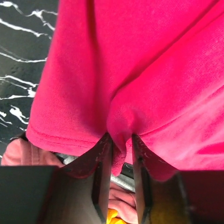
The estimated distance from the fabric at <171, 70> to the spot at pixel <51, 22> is 0.062m.
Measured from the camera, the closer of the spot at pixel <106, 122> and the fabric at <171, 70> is the fabric at <171, 70>.
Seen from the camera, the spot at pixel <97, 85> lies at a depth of 0.107m.
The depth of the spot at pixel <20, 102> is 0.141m.
